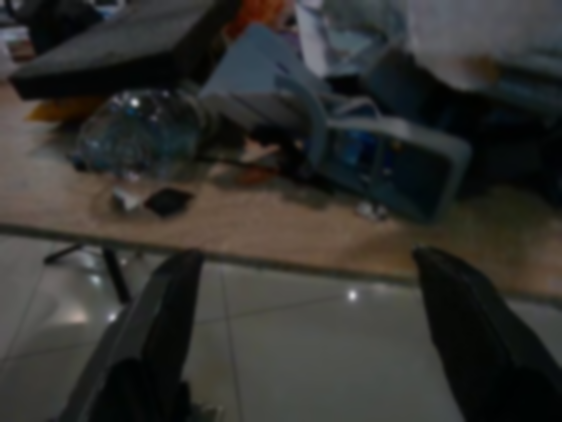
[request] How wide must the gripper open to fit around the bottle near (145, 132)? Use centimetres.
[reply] Approx. 5.4 centimeters
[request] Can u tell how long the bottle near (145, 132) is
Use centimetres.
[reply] Approx. 8.6 centimeters
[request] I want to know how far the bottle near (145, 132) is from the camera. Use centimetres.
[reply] Approx. 21.6 centimeters
